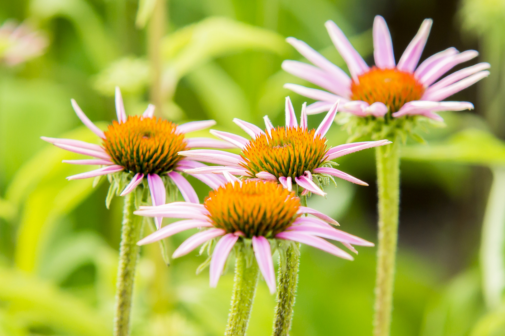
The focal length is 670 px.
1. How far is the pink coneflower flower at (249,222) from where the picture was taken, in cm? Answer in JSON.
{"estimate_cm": 23.6}
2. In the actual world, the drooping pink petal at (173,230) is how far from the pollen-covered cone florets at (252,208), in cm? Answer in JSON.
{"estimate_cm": 2.9}
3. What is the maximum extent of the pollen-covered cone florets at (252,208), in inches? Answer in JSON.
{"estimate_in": 1.3}
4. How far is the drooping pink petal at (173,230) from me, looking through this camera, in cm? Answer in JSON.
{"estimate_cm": 23.6}
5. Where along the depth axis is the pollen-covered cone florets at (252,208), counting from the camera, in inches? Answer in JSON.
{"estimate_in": 9.2}
